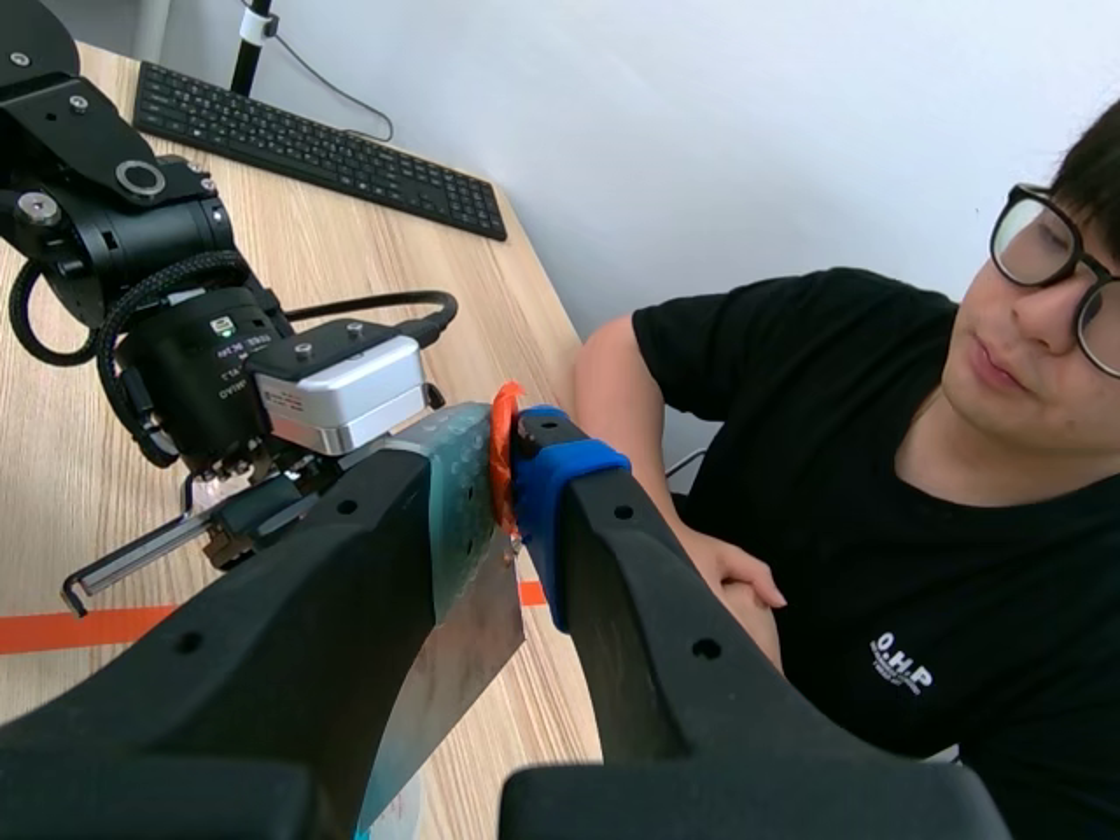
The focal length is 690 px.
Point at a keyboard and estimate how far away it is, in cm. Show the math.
Position in the image: (181, 109)
Endpoints: (137, 94), (499, 215)
Span in pixels = √((499 - 137)² + (215 - 94)²) = 382 px
Real span ≈ 40.9 cm
Depth = focal length × real span / span in pixels = 690 × 40.9 / 382 = 73.9 cm
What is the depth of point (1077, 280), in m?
0.379
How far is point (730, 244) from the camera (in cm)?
92.9
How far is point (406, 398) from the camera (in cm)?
23.1
